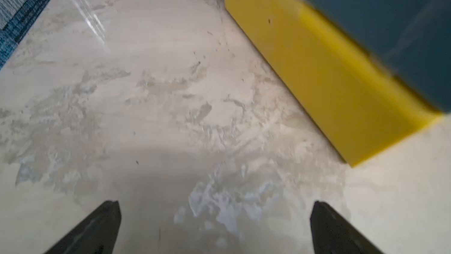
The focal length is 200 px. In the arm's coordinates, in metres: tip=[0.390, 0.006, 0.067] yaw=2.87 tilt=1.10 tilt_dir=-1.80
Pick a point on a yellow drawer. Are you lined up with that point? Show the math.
Yellow drawer: pixel (364, 109)
Spot straight below the gripper: (225, 224)
Gap right in the picture ≈ 0.081 m
Gap up in the picture ≈ 0.045 m
Picture right, in the arm's axes = (cos(yaw), sin(yaw)) = (cos(2.87), sin(2.87)) = (-0.963, 0.268)
Picture up, in the arm's axes = (-sin(yaw), cos(yaw)) = (-0.268, -0.963)
Move = gap right · picture right + gap up · picture up = 0.081 · (-0.963, 0.268) + 0.045 · (-0.268, -0.963) = (-0.090, -0.022) m
Goal = tip + move = (0.390, 0.006) + (-0.090, -0.022) = (0.300, -0.016) m
Distance to move = √((-0.090)² + (-0.022)²) = 0.093 m
Lined up (within 0.02 m)? 0.093 ≥ 0.02, so no
